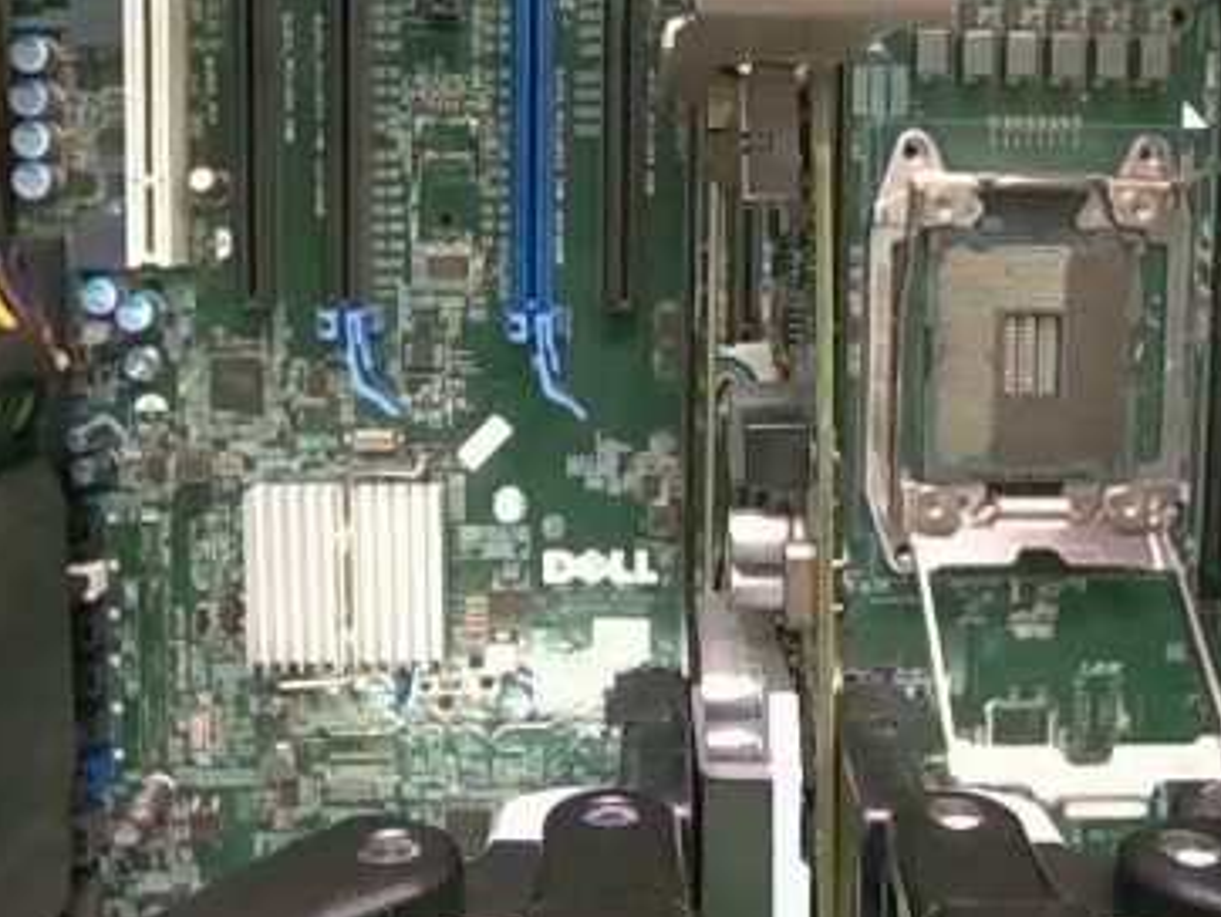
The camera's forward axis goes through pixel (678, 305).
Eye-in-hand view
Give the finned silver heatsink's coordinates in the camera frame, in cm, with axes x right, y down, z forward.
-7.4, 5.6, 29.8
